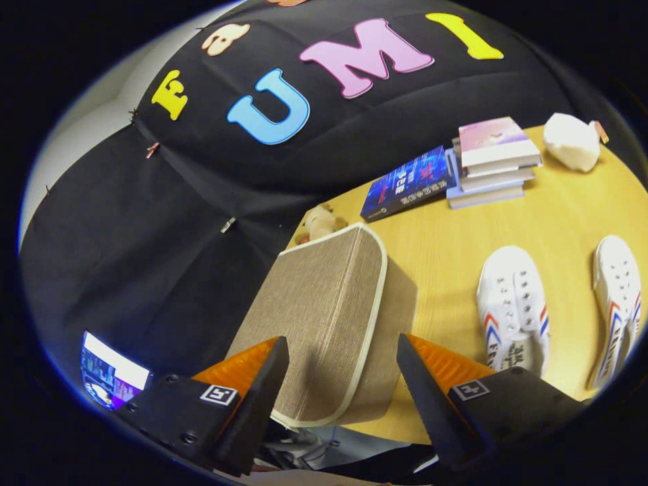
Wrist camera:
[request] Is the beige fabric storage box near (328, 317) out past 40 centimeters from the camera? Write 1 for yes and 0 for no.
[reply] 0
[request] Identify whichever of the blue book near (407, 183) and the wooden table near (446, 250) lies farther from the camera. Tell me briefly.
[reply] Probably the blue book.
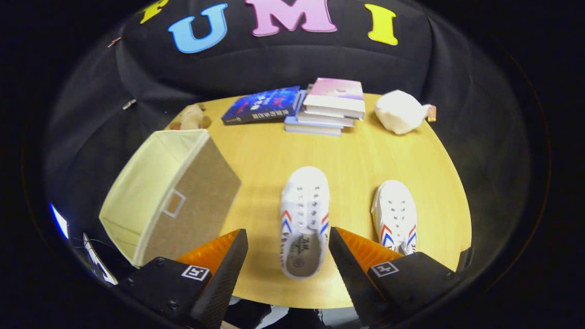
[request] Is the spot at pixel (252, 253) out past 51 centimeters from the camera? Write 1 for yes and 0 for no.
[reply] 0
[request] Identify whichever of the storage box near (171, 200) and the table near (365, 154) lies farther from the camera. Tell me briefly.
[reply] Probably the table.
